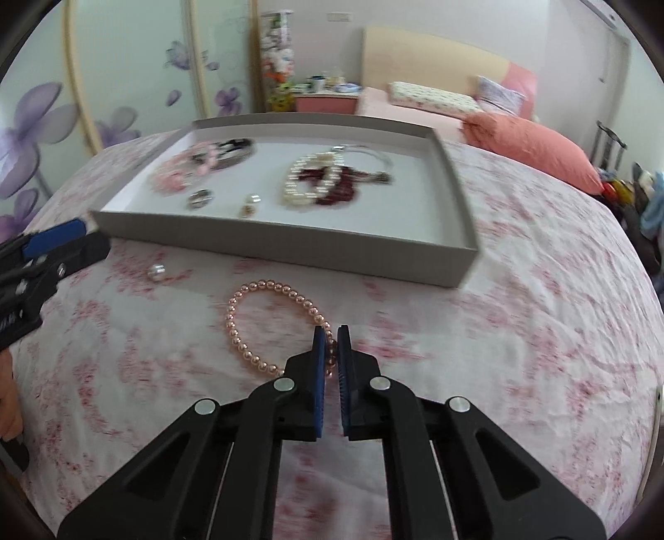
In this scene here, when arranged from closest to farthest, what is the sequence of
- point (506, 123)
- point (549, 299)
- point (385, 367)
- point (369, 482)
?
1. point (369, 482)
2. point (385, 367)
3. point (549, 299)
4. point (506, 123)

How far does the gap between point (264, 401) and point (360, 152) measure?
263 millimetres

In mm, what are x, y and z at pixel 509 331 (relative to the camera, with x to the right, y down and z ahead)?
(112, 39, 130)

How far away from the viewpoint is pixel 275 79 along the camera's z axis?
1.588 m

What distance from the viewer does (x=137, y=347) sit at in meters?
0.119

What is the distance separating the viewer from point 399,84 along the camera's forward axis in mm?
1457

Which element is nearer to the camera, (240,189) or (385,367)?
(385,367)

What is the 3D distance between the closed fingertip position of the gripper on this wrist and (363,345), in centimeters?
1.6

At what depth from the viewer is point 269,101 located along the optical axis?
1.734 metres

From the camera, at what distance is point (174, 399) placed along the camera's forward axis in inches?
4.08

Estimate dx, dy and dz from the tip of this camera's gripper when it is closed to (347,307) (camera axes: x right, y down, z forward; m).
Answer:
(0.008, -0.016, 0.014)

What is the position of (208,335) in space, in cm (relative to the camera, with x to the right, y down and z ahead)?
(-6.9, 3.7, 12.9)

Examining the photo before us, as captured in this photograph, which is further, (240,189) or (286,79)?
(286,79)

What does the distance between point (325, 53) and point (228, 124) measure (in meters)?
1.964

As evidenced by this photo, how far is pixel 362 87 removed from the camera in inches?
64.38

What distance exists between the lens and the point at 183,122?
43.11 inches

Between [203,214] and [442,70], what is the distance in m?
2.141

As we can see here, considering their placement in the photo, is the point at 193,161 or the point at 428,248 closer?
the point at 428,248

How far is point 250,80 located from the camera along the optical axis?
5.242 feet

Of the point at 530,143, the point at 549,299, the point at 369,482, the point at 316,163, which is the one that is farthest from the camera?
the point at 530,143

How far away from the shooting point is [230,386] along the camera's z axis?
0.112m

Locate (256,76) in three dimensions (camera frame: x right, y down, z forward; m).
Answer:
(-0.640, -1.644, 1.650)

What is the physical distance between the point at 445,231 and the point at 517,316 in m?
0.083

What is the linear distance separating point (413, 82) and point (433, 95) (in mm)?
341

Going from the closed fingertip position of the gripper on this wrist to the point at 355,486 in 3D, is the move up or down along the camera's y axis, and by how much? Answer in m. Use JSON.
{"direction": "down", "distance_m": 0.059}

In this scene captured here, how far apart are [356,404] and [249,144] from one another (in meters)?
0.290

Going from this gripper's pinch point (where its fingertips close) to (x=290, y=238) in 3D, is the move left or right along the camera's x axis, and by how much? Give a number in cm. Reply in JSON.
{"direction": "left", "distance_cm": 2.4}
